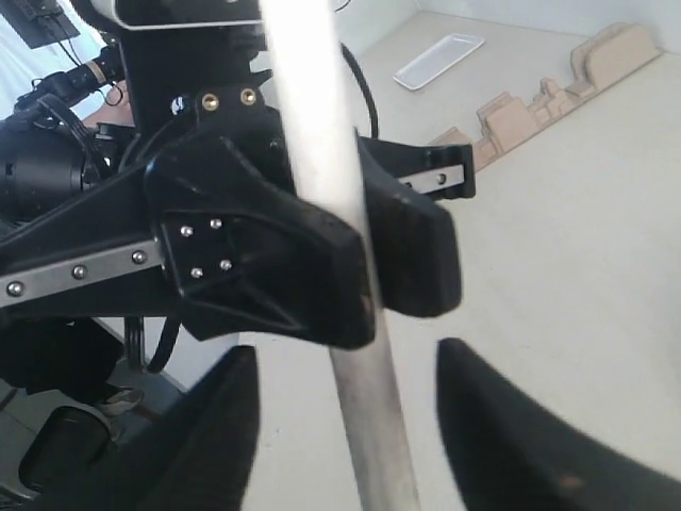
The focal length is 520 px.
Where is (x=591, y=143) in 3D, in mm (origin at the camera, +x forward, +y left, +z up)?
(617, -294, 107)

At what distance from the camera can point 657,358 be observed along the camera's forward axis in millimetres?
373

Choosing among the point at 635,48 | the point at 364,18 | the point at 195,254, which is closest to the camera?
the point at 195,254

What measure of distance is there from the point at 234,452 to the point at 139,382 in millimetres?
1946

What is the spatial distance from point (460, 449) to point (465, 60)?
1105mm

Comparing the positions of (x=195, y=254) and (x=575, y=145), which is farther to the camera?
(x=575, y=145)

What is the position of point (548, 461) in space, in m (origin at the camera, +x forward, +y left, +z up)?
(0.071, -0.028, -0.030)

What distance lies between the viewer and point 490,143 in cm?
72.2

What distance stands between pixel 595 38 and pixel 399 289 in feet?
2.308

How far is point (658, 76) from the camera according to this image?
64.1cm

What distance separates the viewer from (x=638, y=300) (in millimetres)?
417

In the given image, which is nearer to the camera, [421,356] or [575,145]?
[421,356]

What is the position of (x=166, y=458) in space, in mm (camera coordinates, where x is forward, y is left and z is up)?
(74, 24, -31)

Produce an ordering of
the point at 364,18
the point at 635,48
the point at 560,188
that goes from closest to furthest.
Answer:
the point at 560,188 → the point at 635,48 → the point at 364,18

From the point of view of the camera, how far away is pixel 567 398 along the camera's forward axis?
39.0 cm

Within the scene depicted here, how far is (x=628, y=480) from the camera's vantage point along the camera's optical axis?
0.065 m

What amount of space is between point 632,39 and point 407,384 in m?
0.513

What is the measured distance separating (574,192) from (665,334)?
221mm

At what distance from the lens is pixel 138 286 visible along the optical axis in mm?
138

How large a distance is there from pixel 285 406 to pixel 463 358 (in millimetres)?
510

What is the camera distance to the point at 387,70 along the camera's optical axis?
4.645 ft

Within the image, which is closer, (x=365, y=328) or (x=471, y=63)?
(x=365, y=328)

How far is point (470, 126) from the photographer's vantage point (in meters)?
0.845
